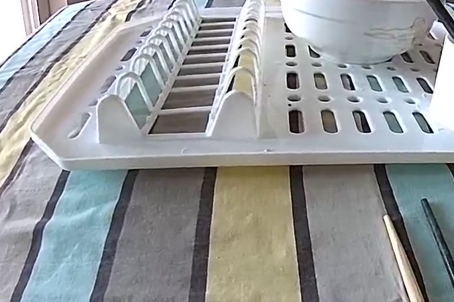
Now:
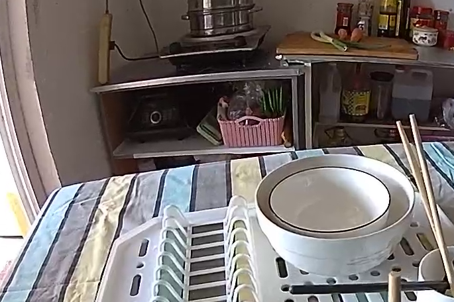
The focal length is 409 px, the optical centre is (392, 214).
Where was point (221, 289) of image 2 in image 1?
[220, 59]
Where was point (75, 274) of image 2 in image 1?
[68, 55]
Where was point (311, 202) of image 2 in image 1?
out of view
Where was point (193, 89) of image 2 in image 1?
out of view
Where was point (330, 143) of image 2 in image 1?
hidden
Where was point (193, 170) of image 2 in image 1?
out of view
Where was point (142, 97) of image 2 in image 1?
out of view
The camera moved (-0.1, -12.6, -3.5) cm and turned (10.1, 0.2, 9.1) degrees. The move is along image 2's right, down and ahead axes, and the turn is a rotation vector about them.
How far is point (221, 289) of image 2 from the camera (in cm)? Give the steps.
Same point in image 1: (220, 59)
Lens distortion: too large to triangulate
Depth ≈ 36.8 cm
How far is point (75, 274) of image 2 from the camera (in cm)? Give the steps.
Same point in image 1: (68, 55)
Lens distortion: too large to triangulate
Depth ≈ 36.0 cm
